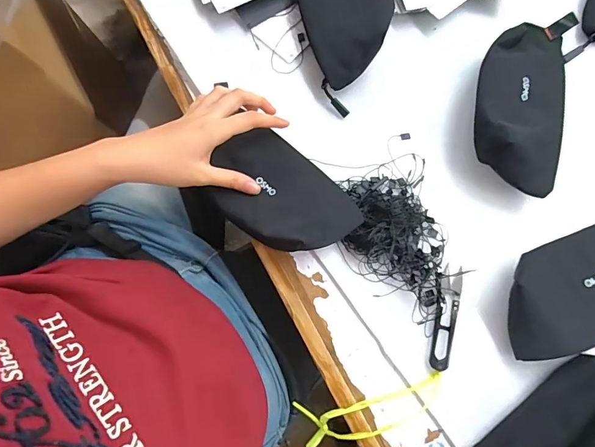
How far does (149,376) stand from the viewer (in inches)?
11.53

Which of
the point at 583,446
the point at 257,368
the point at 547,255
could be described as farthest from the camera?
the point at 257,368

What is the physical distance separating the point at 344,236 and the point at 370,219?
32 mm

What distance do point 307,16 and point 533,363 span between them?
0.438 m

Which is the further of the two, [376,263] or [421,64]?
[421,64]

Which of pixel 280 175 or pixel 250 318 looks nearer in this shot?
pixel 280 175

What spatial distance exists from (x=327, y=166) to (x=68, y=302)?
0.268m

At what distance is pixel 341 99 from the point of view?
43.2 centimetres

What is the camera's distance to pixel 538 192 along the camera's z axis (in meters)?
0.386

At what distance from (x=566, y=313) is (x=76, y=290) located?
43.0cm

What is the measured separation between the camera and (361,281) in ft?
1.315

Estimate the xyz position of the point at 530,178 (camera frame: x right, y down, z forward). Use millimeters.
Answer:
(231, -45, 376)

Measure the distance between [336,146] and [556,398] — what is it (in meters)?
0.317

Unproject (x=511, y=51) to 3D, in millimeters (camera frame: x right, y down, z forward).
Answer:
(230, -184, 401)

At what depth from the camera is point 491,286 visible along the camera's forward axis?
1.317 feet

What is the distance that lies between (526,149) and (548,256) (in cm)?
10.6

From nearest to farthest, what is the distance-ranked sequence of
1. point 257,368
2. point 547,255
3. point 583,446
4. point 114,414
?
point 114,414, point 583,446, point 547,255, point 257,368

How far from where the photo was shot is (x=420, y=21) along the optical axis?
45.0 centimetres

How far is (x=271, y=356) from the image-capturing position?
45.0cm

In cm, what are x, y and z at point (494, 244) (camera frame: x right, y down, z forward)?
(21.2, 2.2, 41.1)

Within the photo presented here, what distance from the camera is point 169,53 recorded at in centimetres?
46.6

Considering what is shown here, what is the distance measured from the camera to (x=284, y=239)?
0.373 m

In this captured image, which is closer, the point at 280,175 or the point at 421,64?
the point at 280,175
